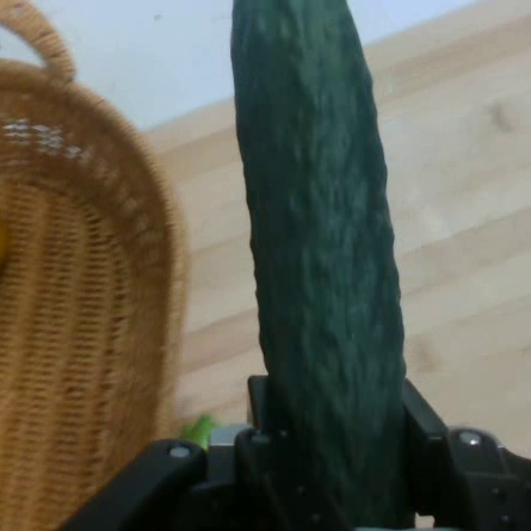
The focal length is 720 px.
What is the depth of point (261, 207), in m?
0.15
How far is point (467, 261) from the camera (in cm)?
42.9
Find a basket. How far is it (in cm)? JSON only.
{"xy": [56, 346], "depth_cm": 44.0}
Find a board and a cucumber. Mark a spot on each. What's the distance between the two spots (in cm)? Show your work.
Board: pixel (499, 238), depth: about 43.1 cm
Cucumber: pixel (319, 238), depth: about 14.3 cm
Offset in the image plane: about 15.0 cm
Depth offset = 43.1 - 14.3 = 28.8 cm
Distance = sqrt(offset in the image plane^2 + depth offset^2) = sqrt(15.0^2 + 28.8^2) = 32.5 cm
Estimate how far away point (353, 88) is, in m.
0.14
